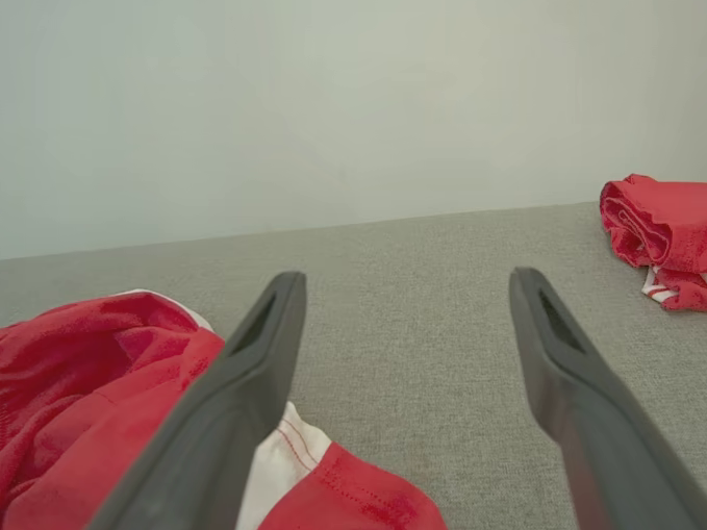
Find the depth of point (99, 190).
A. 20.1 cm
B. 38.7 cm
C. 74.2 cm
C
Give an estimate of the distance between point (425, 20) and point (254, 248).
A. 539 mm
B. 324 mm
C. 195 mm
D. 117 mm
B
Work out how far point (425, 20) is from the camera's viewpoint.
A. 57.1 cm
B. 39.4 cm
A
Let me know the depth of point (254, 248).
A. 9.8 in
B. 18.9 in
B
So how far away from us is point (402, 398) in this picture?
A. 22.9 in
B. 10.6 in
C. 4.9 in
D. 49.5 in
B
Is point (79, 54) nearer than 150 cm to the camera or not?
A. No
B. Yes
B
